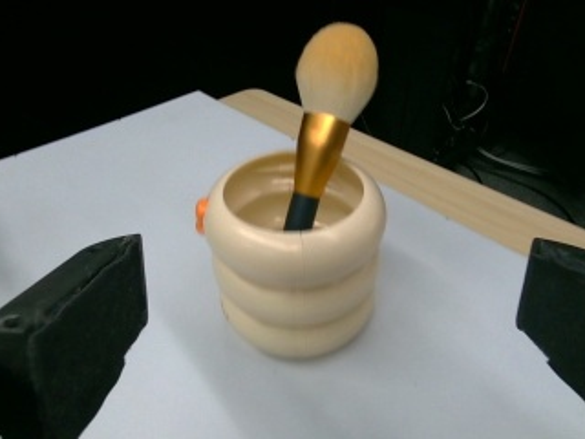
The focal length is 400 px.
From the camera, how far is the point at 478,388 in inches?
8.94

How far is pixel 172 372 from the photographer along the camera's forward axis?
24.5cm

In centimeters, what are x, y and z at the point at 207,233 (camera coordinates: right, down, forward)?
(-4.5, 0.7, 21.3)

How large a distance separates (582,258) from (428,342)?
19.2 cm

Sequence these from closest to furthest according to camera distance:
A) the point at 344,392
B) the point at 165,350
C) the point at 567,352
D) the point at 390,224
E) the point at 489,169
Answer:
the point at 567,352
the point at 344,392
the point at 165,350
the point at 390,224
the point at 489,169

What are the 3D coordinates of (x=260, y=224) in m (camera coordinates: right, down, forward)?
(-0.022, 0.003, 0.268)

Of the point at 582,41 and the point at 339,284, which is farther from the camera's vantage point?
the point at 582,41

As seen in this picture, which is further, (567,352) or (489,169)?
(489,169)

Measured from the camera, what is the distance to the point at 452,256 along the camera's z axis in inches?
12.07

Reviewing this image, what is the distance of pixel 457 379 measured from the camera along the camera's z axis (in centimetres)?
23.2

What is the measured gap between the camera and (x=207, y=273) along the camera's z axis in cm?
30.7

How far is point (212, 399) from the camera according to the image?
230mm

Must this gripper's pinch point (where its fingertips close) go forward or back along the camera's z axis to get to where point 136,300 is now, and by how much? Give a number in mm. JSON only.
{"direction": "back", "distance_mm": 30}

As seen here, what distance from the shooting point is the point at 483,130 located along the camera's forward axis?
4.994 feet

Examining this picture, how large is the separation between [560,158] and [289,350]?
4.658 feet

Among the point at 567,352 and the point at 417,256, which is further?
the point at 417,256

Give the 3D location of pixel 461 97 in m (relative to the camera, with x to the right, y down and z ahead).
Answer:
(0.619, -0.445, 1.450)

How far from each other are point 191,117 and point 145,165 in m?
0.112

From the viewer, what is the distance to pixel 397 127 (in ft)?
4.740

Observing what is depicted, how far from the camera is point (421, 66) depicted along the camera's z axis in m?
1.293

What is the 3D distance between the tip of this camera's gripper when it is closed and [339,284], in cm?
10.2

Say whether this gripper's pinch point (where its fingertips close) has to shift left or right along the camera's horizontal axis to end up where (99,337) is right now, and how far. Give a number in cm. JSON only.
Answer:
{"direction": "left", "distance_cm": 4.3}

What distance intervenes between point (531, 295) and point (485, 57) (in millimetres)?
1580

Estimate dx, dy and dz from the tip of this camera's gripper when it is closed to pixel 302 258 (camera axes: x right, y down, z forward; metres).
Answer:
(-0.004, 0.012, 0.079)

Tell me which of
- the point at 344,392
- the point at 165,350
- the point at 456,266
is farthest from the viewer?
the point at 456,266

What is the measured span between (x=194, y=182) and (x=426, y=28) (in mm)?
1112

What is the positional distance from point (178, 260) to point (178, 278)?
0.020 meters
